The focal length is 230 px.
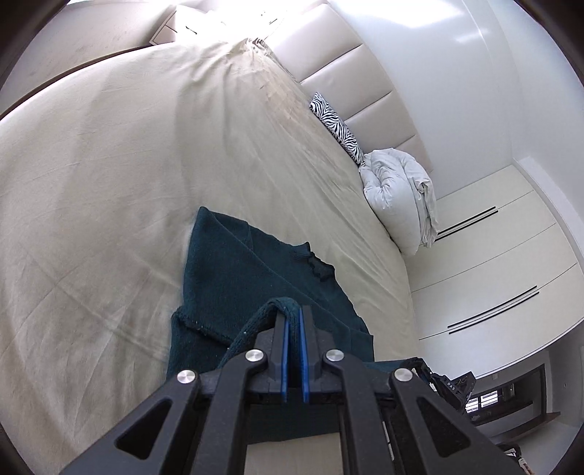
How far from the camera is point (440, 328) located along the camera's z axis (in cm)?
178.7

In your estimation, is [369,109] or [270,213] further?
[369,109]

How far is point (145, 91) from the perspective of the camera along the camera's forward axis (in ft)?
0.786

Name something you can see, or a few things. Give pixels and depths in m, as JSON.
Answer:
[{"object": "crumpled white duvet", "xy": [397, 197], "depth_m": 1.190}, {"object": "zebra-print cushion", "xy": [337, 124], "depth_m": 1.332}, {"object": "padded cream headboard", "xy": [365, 84], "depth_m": 1.306}, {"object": "dark teal knitted sweater", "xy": [233, 263], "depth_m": 0.273}, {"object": "cream bed sheet", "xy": [109, 164], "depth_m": 0.179}]

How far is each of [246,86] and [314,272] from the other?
60.2 cm

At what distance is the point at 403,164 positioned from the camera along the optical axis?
1.318m

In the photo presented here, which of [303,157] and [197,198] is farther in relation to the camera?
[303,157]

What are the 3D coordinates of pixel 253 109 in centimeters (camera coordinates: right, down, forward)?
(-10.4, -39.9, 52.7)

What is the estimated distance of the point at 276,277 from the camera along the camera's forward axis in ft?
1.079

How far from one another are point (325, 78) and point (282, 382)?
1837mm

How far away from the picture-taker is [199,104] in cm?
34.3

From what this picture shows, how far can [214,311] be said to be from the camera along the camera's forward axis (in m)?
0.225

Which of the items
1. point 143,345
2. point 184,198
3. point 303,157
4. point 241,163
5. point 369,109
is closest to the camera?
point 143,345

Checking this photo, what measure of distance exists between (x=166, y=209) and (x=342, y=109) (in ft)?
5.691

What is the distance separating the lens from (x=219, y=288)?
0.799 ft

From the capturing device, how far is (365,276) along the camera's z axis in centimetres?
71.4

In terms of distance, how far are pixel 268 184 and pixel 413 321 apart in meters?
1.245

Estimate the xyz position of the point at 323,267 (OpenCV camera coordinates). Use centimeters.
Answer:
(6.9, 2.8, 48.3)
